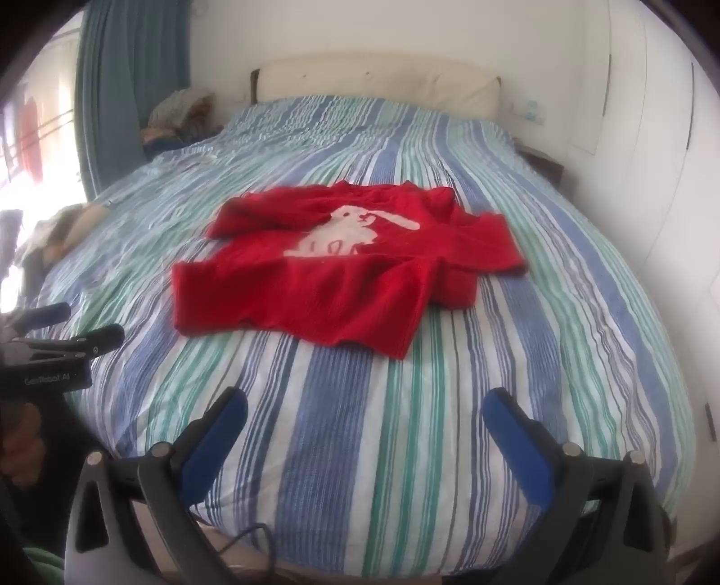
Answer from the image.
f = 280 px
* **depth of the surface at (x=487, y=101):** 121 cm.
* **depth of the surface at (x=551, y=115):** 123 cm.
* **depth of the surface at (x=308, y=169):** 63 cm.
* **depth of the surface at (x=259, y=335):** 26 cm.
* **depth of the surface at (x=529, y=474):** 6 cm.
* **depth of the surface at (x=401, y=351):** 24 cm.
